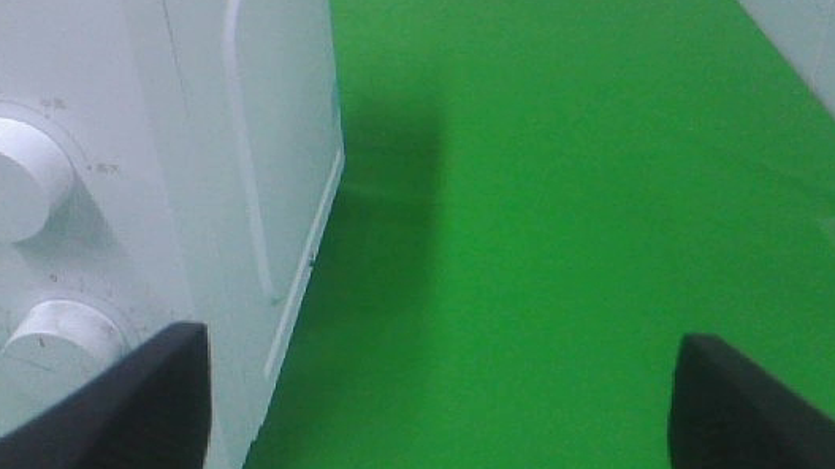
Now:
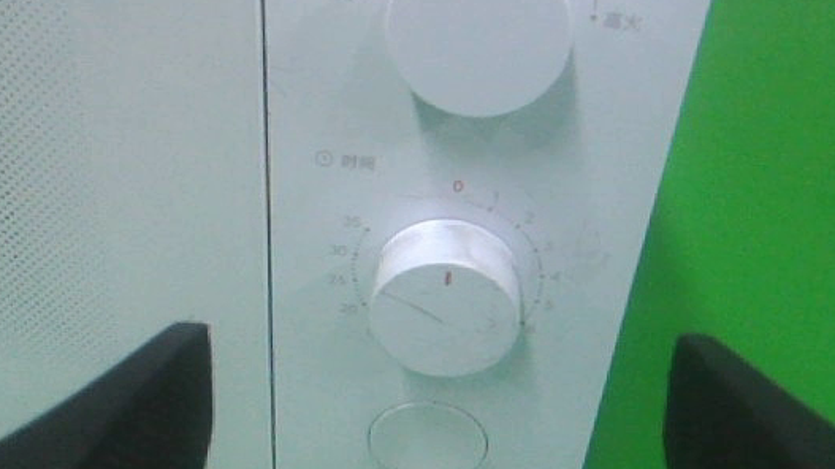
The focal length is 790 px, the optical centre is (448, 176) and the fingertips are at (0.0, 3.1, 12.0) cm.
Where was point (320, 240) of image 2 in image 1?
out of view
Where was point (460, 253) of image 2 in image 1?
[50, 324]
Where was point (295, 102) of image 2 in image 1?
out of view
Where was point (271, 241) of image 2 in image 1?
out of view
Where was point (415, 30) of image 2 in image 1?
out of view
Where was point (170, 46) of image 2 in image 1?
out of view
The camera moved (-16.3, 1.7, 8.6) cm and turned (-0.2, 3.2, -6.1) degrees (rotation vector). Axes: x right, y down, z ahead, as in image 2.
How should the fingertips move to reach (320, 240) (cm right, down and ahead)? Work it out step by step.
Same point in image 1: out of view, so can't triangulate
Depth ~ 20.3 cm
Right of the camera = (x - centre x) * depth / focal length = (320 - 448) * 20.3 / 790 = -3.3 cm
Down from the camera = (y - centre y) * depth / focal length = (240 - 176) * 20.3 / 790 = 1.6 cm
From the fingertips = (right, down, depth) - fingertips = (-3.3, 1.6, 20.3) - (0.0, 3.1, 12.0) = (-3.3, -1.5, 8.3) cm
If I closed now, would that point be between the fingertips? no
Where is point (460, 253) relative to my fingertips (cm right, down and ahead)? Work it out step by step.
Same point in image 1: (50, 324)
Lens distortion: small
Corrected for the turn = (50, 324) rotated by (0.2, -3.2, 6.1) degrees = (-21, 279)
Shift in x = -21 - 460 = -481 px
Pixels from centre = -21 - 448 = -469 px
Depth = (focal length * move right - pixels from centre * move ahead) / shift = (790 * (-16.3) - (-469) * 8.6) / (-481) = (-12877 - (-4033.4)) / (-481) = -8843.6 / (-481) = 18.4 cm
Right of the camera = (x - centre x) * depth / focal length = (460 - 448) * 18.4 / 790 = 0.3 cm
Down from the camera = (y - centre y) * depth / focal length = (253 - 176) * 18.4 / 790 = 1.8 cm
From the fingertips = (right, down, depth) - fingertips = (0.3, 1.8, 18.4) - (0.0, 3.1, 12.0) = (0.3, -1.3, 6.4) cm
If I closed now, would that point be between the fingertips? no
